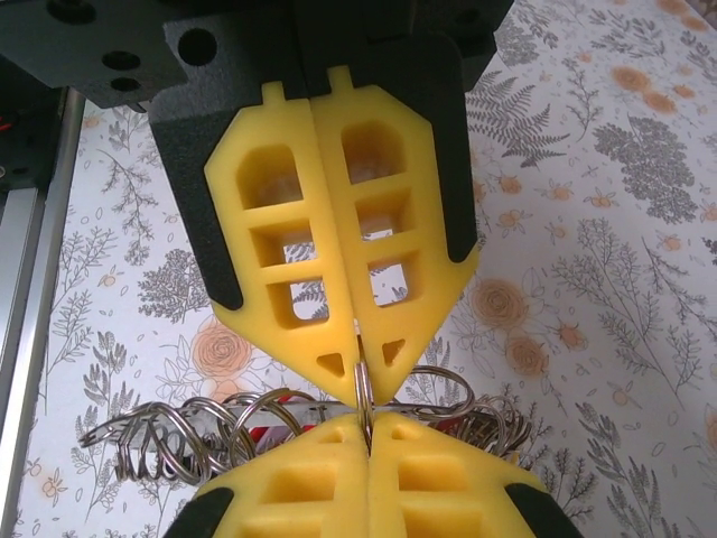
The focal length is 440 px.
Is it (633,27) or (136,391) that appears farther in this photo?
(633,27)

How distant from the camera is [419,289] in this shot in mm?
88

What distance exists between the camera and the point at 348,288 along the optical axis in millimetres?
84

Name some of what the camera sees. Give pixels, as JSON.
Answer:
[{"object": "keyring", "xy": [156, 432]}]

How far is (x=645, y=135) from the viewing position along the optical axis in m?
0.418

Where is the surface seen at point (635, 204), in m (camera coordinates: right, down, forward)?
(0.235, -0.055, 0.372)

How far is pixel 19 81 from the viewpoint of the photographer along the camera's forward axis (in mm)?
360

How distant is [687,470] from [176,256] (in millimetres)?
366

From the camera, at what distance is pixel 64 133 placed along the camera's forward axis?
1.243ft

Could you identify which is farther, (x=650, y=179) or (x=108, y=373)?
(x=650, y=179)

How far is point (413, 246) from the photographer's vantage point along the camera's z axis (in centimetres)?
8.3

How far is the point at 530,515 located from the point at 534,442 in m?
0.242

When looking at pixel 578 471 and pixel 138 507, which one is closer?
pixel 138 507

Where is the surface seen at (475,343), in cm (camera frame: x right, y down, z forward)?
(7.8, 5.1, 30.0)

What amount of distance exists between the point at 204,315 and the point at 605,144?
0.385 metres

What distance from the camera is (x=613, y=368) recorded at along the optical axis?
296 millimetres

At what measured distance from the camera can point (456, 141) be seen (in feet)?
0.255

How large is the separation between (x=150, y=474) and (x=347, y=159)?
243 mm
